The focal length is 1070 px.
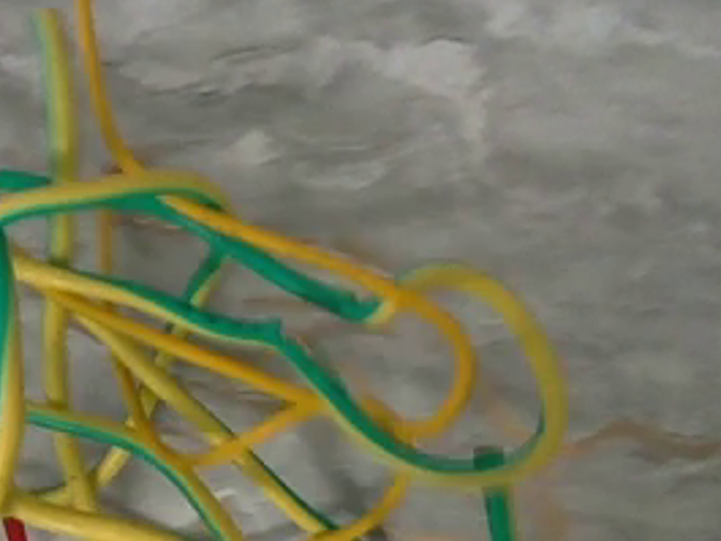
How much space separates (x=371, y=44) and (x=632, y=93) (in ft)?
0.114

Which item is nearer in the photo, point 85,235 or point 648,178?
point 648,178

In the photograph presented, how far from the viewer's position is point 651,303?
0.125 metres

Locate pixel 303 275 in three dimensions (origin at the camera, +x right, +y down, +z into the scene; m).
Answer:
(-0.007, 0.001, 0.142)

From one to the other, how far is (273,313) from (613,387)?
0.153 feet

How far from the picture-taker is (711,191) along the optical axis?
12.3 cm

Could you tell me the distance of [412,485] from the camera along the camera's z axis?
0.444ft

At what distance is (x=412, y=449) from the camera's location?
0.136 meters

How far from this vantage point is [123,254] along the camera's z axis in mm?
154

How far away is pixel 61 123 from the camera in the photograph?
0.522 feet

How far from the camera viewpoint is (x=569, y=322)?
0.129 meters

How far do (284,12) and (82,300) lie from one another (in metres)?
0.048

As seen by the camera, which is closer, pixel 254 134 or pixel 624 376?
pixel 624 376

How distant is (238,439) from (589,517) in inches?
1.92

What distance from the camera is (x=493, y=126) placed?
0.134m

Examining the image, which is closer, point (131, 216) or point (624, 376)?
point (624, 376)

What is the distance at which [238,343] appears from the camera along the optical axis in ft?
0.476

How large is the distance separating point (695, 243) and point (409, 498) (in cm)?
4.8

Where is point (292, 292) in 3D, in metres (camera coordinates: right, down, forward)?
(-0.009, 0.003, 0.143)

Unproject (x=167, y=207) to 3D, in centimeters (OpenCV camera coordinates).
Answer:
(-2.6, -0.8, 14.9)

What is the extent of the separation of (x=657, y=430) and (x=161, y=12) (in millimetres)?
89
